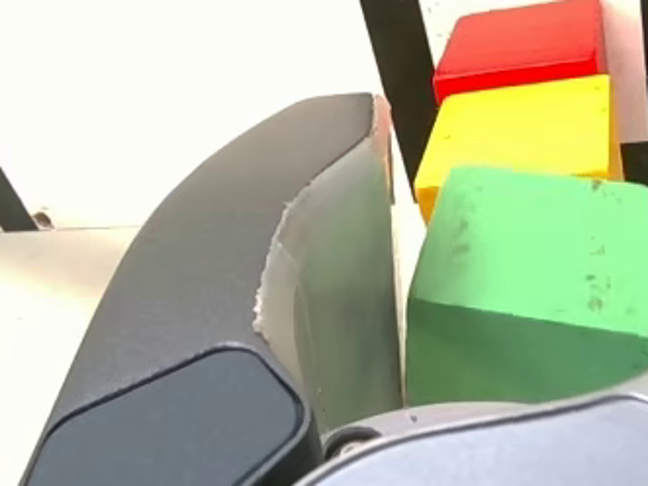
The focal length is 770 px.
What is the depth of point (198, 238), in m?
0.086
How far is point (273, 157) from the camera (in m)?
0.097
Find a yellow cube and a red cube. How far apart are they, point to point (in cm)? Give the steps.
Yellow cube: at (555, 128), depth ≈ 16.4 cm
Red cube: at (537, 44), depth ≈ 19.3 cm
Offset across the image ≈ 2.3 cm
Depth offset = 19.3 - 16.4 = 2.9 cm
Straight-line distance = √(offset across the image² + depth offset²) = √(2.3² + 2.9²) = 3.7 cm
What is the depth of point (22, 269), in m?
0.343
